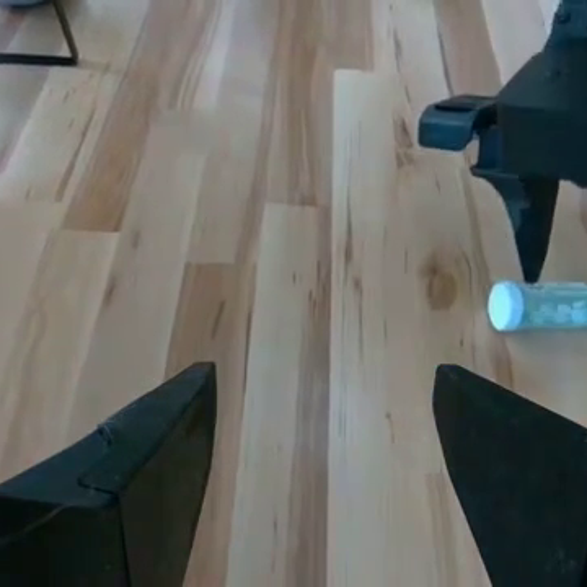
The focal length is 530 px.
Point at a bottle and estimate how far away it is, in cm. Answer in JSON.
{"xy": [547, 307], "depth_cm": 28.6}
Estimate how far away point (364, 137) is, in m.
0.378
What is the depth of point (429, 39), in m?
0.443
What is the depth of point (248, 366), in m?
0.282
